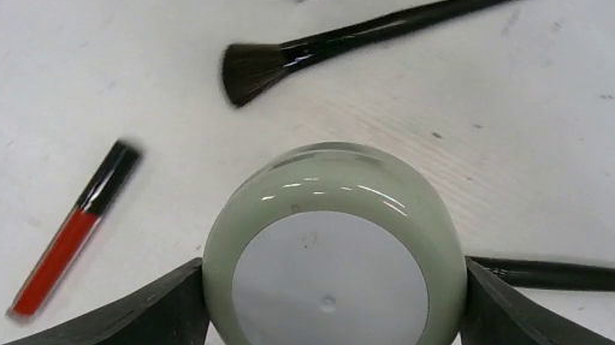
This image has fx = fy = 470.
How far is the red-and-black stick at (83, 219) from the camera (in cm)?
24.0
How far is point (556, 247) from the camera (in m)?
0.252
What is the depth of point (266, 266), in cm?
12.6
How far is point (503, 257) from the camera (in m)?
0.251
